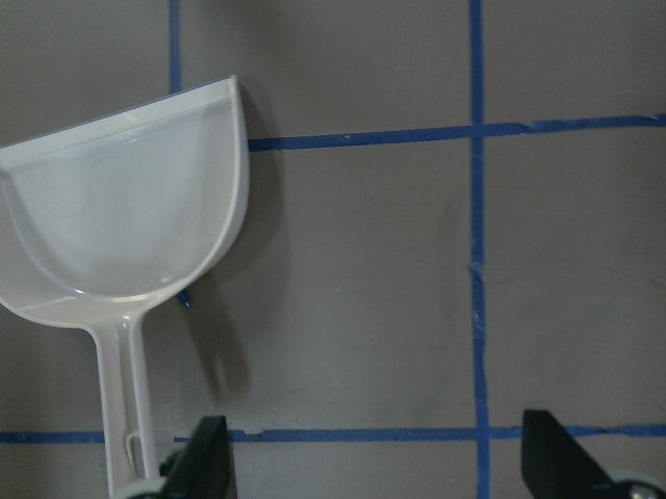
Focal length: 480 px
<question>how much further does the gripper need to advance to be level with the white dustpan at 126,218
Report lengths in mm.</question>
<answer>around 267 mm</answer>
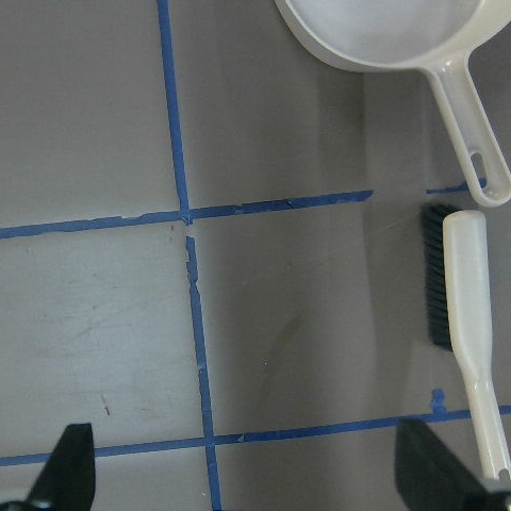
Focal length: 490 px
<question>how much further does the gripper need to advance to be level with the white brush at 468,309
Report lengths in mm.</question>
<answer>around 287 mm</answer>
